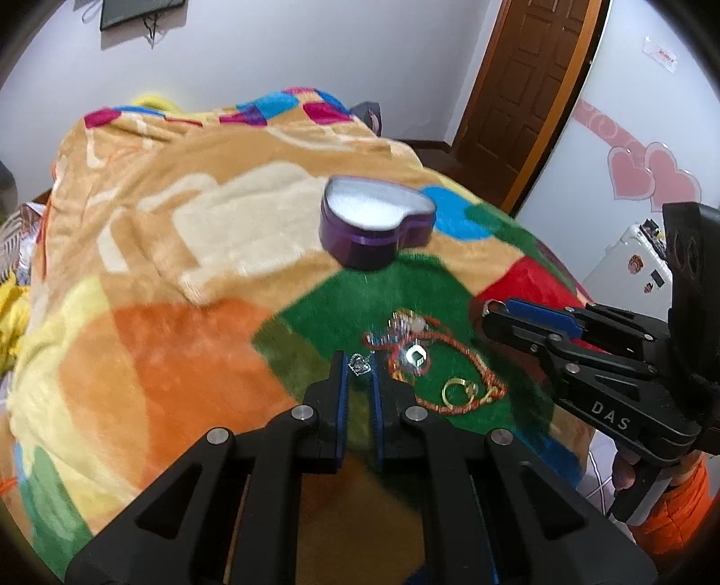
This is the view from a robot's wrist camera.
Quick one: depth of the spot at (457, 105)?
169.8 cm

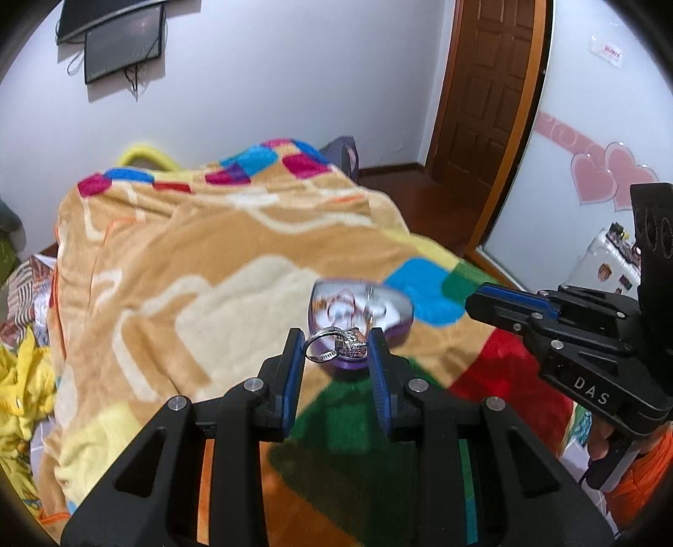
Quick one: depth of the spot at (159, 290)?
25.0 cm

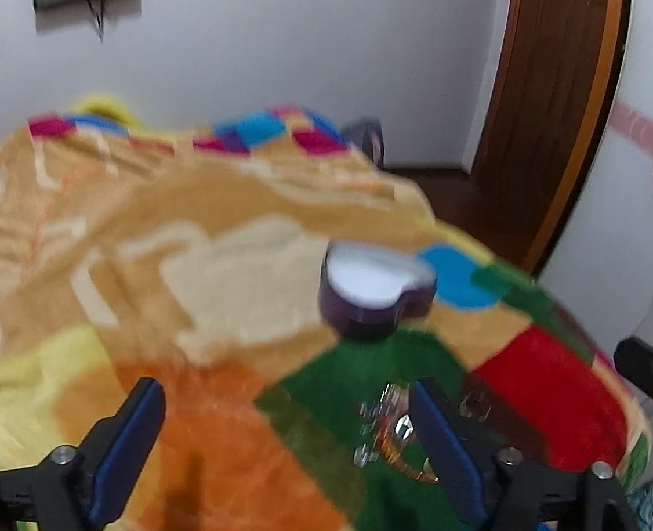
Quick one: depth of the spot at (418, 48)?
153.8 cm

